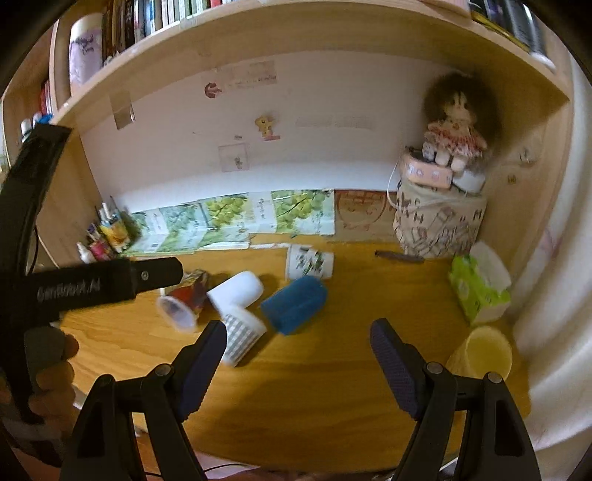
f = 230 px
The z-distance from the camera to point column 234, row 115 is 42cm.
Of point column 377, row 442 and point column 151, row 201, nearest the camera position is point column 377, row 442.
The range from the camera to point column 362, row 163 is 48cm.
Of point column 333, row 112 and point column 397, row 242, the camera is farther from point column 397, row 242.
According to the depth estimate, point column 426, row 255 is 46cm from the camera.
